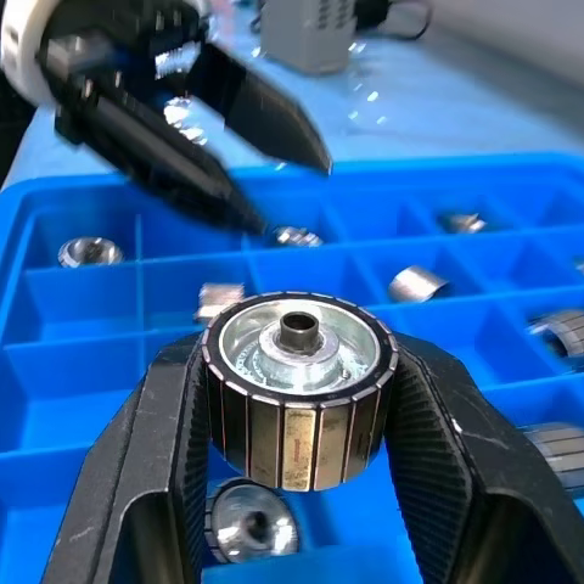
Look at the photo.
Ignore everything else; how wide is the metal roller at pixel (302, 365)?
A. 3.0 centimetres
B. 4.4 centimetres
A. 3.0 centimetres
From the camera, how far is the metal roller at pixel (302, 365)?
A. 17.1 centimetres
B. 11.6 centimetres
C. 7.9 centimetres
C. 7.9 centimetres
